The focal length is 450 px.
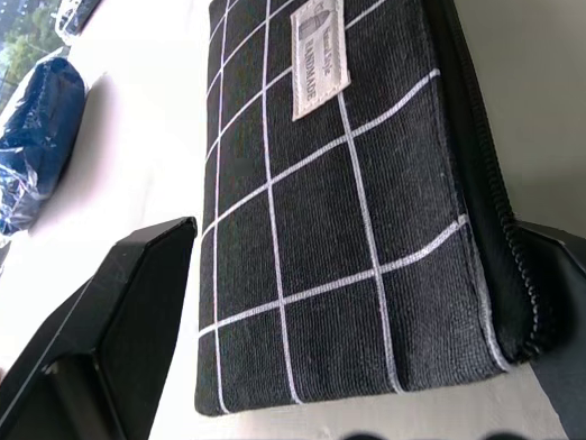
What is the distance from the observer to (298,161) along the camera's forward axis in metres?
0.139

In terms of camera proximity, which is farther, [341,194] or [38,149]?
[38,149]

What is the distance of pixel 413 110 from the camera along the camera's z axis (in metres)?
0.108

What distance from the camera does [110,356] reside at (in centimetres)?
6.2

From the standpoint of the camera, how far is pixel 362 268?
4.38 inches

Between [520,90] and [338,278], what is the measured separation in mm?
66

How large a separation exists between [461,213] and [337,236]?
0.038 m

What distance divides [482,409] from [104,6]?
545mm

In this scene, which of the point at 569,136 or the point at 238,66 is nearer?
the point at 569,136

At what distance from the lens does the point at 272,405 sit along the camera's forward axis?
0.414 feet

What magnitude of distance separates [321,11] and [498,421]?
0.136 meters

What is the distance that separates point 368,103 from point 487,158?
4.1cm

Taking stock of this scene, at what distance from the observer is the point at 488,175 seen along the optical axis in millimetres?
91

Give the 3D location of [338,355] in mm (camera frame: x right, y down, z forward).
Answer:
(11, 34, 110)

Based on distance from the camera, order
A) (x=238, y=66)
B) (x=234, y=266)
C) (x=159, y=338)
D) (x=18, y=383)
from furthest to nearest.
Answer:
(x=238, y=66) > (x=234, y=266) > (x=159, y=338) > (x=18, y=383)

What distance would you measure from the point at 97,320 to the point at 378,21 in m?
0.112

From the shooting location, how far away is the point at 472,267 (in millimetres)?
85

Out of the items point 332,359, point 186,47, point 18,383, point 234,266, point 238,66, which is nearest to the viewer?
point 18,383

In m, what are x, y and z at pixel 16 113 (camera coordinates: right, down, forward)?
(-0.229, -0.088, 0.370)

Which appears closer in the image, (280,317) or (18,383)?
(18,383)

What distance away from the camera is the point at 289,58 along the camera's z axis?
0.160m

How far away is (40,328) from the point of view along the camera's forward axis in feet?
0.211

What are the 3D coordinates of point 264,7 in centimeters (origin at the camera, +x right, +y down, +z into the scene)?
(-1.2, -9.0, 18.6)
